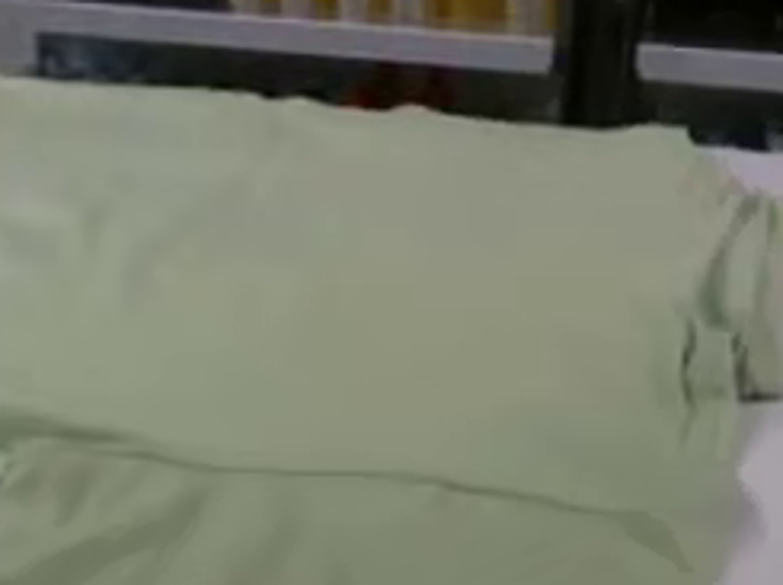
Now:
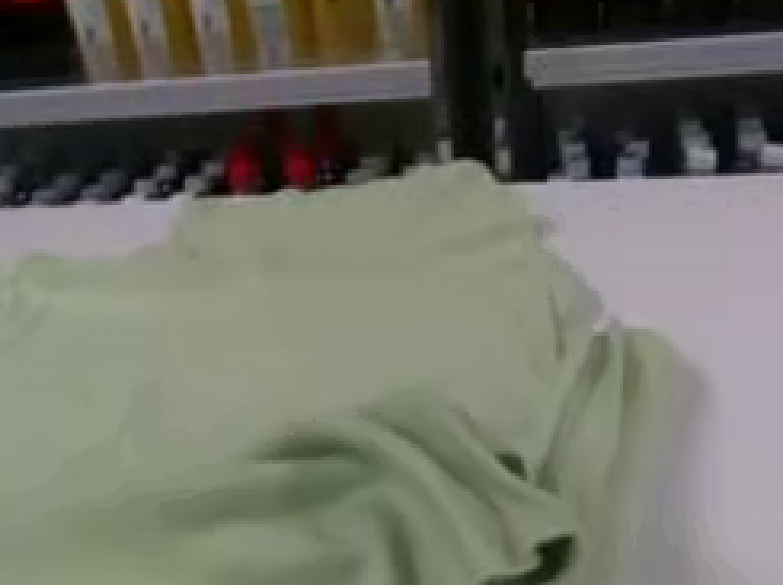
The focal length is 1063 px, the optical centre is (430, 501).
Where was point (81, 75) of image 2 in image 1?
[225, 4]
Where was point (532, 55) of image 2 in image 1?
[644, 50]
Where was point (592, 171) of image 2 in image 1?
hidden
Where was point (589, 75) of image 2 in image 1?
[695, 75]
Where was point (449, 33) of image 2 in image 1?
[573, 17]
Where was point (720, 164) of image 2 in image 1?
out of view
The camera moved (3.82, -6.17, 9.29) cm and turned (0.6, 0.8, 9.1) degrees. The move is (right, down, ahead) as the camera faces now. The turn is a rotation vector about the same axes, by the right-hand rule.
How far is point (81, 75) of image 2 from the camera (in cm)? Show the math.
Same point in image 1: (225, 4)
Lens distortion: small
Without the rotation = (225, 4) rotated by (-0.6, -0.8, -9.1) degrees = (135, 56)
Disparity in x = 135 - 81 = 54 px
Pixels from centre = 135 - 430 = -295 px
Depth = (focal length * move right - pixels from centre * move ahead) / disparity = (1063 * 3.82 - (-295) * 9.29) / 54 = (4060.66 - (-2740.55)) / 54 = 6801.21 / 54 = 125.9 cm
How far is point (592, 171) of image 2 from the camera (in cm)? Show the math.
Same point in image 1: hidden, so can't triangulate
Estimated depth ≈ 131.5 cm
